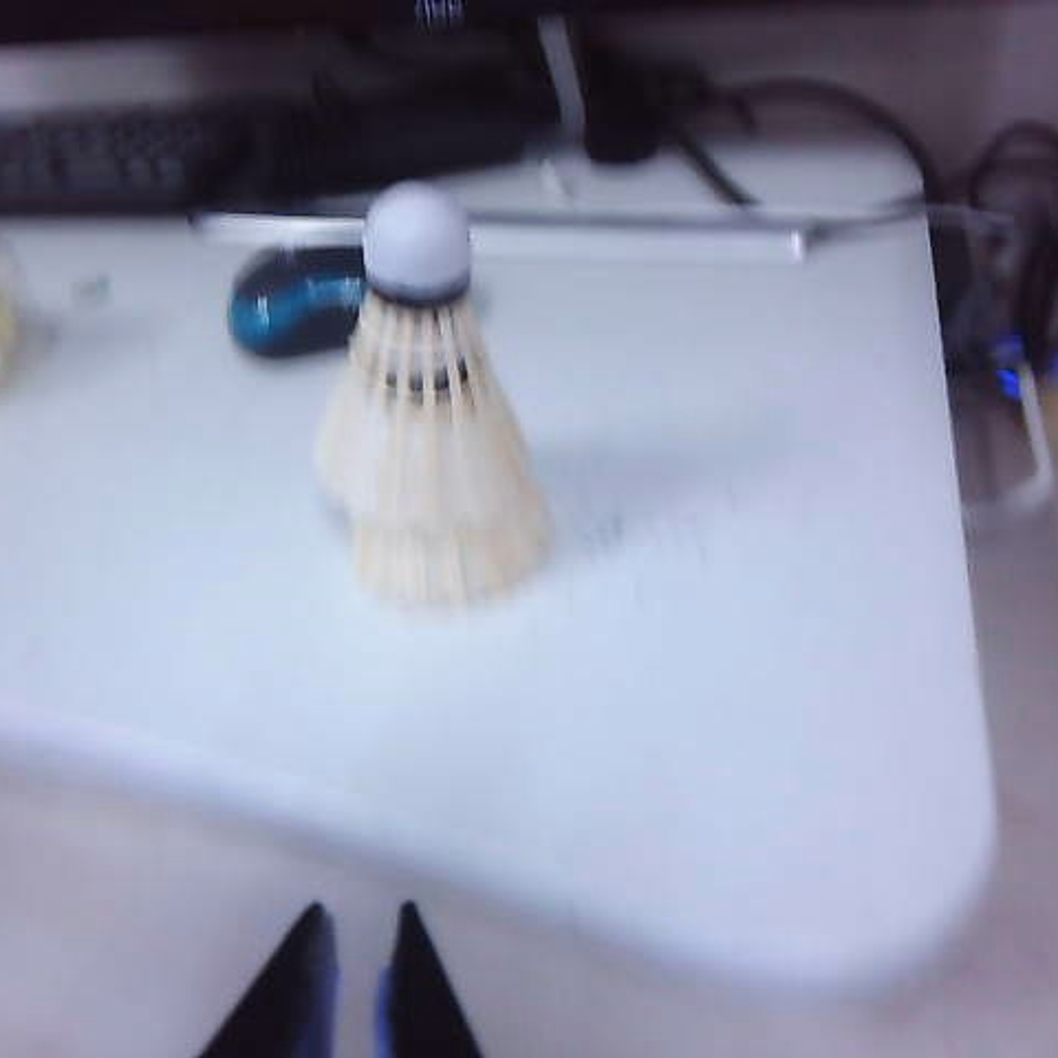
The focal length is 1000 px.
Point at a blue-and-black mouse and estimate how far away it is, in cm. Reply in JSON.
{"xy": [296, 298], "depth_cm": 39.4}
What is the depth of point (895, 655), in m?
0.255
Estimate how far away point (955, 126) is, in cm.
52.2
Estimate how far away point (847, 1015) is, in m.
0.246
